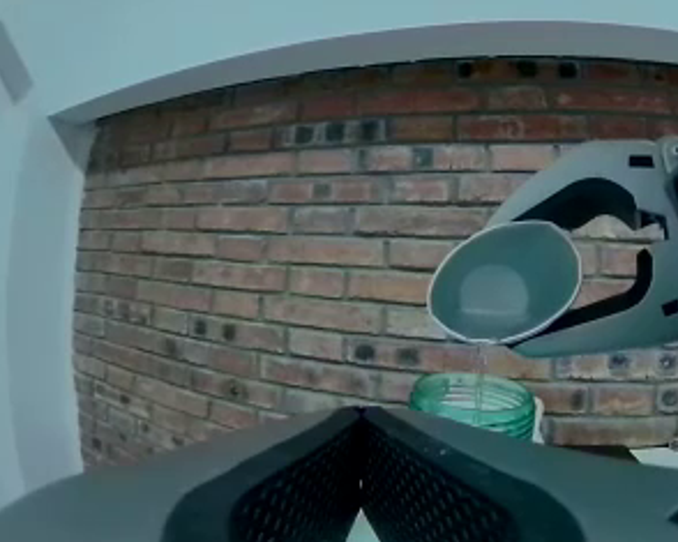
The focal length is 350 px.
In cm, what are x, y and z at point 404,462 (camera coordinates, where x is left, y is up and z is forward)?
(-1.7, -5.0, 8.5)

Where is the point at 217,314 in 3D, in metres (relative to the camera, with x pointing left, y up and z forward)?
(0.250, -0.092, 0.706)

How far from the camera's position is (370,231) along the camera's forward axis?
0.606m

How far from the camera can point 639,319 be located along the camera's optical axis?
13.5 cm

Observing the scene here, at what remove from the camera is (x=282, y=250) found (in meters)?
0.661

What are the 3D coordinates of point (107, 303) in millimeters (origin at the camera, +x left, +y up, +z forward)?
(605, -91, 831)

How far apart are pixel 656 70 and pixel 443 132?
1.421 ft

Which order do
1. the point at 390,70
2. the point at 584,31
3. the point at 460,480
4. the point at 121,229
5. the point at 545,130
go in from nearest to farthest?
the point at 460,480, the point at 584,31, the point at 545,130, the point at 390,70, the point at 121,229

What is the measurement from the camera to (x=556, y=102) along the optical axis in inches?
19.70

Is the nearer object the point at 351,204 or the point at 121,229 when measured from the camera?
the point at 351,204

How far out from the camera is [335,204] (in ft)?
2.060

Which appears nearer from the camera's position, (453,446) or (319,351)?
(453,446)

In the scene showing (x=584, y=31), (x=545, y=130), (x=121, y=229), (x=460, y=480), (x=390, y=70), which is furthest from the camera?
(x=121, y=229)

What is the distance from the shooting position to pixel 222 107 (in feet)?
2.369

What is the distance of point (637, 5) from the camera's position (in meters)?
0.333

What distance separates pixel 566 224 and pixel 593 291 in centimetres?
41.4

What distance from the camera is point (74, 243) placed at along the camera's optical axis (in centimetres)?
88.5

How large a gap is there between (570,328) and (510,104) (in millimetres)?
521

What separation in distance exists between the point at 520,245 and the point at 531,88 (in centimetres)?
52.0

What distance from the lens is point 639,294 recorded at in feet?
0.451

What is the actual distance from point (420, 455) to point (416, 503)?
0.059 ft

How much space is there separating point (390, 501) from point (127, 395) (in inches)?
36.61
